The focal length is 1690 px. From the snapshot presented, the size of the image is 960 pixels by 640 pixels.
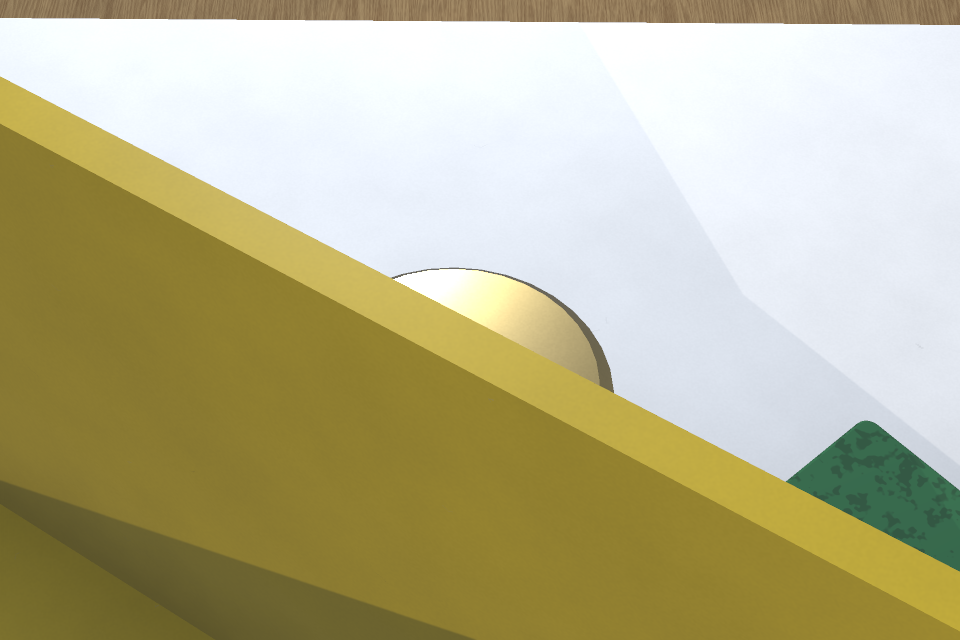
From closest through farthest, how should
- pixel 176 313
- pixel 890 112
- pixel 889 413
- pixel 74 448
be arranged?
pixel 176 313 → pixel 74 448 → pixel 889 413 → pixel 890 112

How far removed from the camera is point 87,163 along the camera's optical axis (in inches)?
11.95

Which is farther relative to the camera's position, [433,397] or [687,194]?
[687,194]

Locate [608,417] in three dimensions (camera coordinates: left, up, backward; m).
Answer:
(-0.020, -0.016, -0.269)

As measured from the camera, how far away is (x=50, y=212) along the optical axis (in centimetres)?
32.2

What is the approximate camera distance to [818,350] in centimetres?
49.5

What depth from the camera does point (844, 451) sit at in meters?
0.430

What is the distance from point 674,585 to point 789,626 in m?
0.021

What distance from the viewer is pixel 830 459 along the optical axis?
1.406ft

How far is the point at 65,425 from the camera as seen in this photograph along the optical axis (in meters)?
0.390

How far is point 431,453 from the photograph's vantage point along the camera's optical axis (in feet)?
0.986

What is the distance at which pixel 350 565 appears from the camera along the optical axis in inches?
13.87

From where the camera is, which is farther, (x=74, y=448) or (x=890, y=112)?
(x=890, y=112)

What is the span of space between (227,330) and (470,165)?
238mm

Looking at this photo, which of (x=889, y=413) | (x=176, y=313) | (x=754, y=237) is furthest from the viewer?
(x=754, y=237)

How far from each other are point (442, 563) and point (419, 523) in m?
0.011

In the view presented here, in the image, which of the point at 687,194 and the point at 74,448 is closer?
the point at 74,448

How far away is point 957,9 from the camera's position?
165.6 centimetres

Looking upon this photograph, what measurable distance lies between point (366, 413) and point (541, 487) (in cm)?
3.7

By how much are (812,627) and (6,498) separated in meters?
0.254

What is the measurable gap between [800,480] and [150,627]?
0.169 metres

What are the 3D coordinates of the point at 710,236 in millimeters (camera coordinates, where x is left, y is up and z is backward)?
(-71, 26, -523)

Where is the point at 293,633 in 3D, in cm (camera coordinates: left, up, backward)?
(4.4, -7.3, -39.6)
